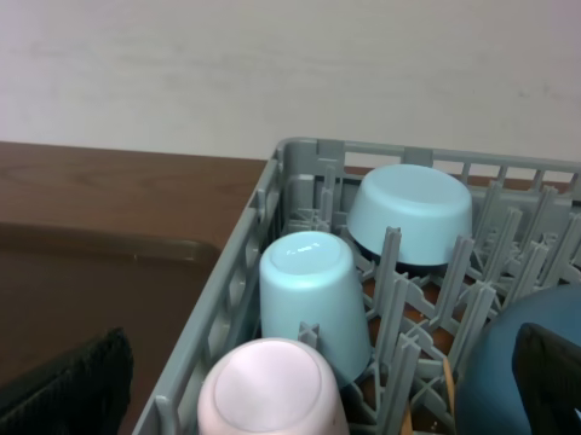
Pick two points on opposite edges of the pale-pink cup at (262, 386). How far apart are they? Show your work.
True size ≈ 5.5 cm
Edges: (202, 386), (335, 386)
Size in the image = 335 − 202 = 133 px
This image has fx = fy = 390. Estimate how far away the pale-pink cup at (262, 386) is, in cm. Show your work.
Distance = focal length × true size / size in the image = 390 × 5.5 / 133 = 16.1 cm
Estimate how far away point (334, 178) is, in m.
0.44
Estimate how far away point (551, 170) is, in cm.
44.4
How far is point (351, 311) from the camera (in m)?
0.24
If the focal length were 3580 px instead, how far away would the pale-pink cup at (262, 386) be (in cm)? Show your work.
Distance = focal length × true size / size in the image = 3580 × 5.5 / 133 = 148.0 cm
